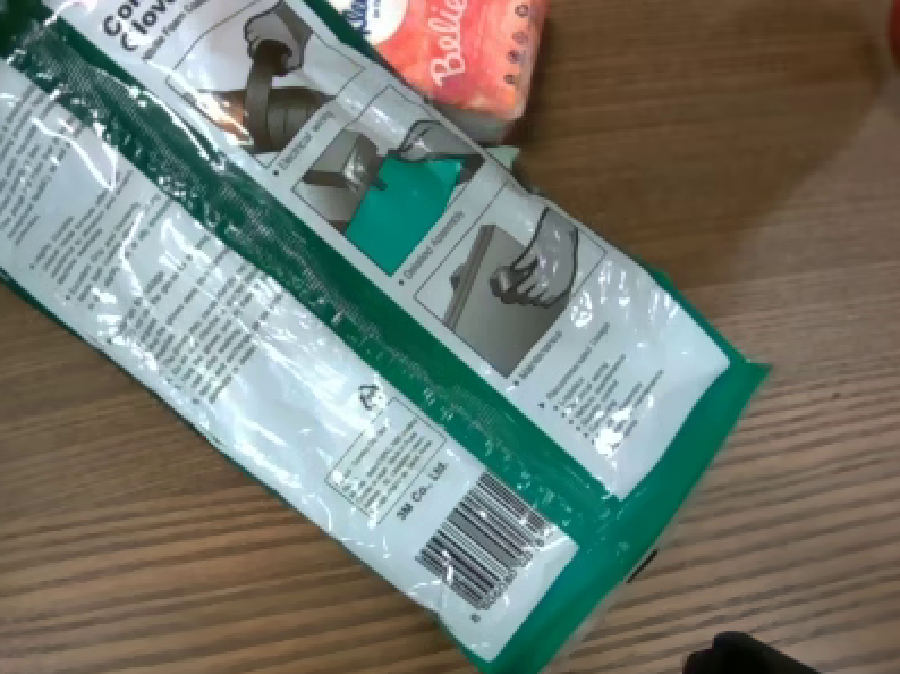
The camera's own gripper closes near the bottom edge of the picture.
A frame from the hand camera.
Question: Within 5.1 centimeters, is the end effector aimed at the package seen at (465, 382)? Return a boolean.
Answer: True

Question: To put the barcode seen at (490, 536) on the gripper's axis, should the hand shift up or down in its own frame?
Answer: Down.

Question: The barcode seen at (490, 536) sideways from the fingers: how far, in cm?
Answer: Right by 4 centimeters.

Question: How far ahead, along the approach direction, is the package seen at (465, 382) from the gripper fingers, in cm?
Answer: Approx. 13 centimeters.

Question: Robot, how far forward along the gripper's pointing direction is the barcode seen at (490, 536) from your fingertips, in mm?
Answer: Approx. 120 millimeters.

